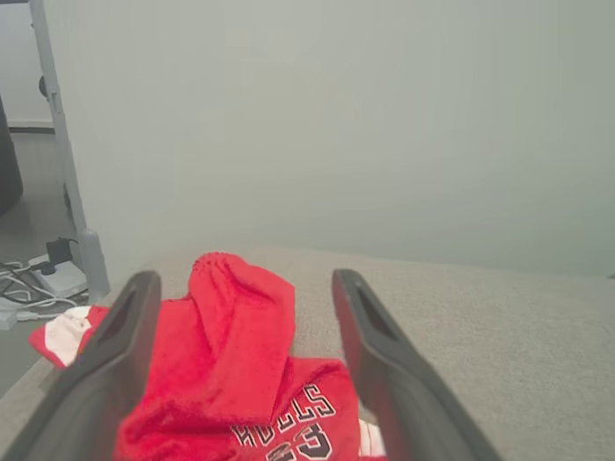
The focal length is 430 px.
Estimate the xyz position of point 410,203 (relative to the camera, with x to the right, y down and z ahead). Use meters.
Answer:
(0.166, -0.044, 0.734)

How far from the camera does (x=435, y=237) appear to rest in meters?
0.75

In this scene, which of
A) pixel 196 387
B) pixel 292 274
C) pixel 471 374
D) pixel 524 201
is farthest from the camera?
pixel 524 201

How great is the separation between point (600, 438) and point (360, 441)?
0.459ft

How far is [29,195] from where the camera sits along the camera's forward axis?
5.731 feet

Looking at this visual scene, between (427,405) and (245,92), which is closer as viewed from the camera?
(427,405)

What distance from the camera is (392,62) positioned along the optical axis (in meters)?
0.65

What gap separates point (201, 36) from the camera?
0.65 m

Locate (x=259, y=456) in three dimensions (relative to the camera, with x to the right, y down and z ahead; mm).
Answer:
(-24, 113, 215)

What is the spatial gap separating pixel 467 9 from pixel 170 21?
0.43m

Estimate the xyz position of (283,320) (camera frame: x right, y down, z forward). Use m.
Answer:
(-0.016, 0.059, 0.286)

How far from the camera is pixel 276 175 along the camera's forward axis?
742 mm

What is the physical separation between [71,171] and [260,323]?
657 mm

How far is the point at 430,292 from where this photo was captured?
406mm

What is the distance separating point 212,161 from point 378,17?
34.6 cm

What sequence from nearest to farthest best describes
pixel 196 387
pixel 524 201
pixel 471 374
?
pixel 196 387, pixel 471 374, pixel 524 201

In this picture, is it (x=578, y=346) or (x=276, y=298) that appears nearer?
(x=276, y=298)

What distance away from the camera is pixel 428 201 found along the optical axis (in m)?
0.73

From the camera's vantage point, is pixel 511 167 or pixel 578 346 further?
pixel 511 167

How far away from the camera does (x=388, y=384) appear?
0.247 ft

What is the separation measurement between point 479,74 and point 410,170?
0.17 meters

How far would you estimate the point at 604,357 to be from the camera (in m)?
0.33

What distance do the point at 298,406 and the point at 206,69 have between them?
0.58 meters
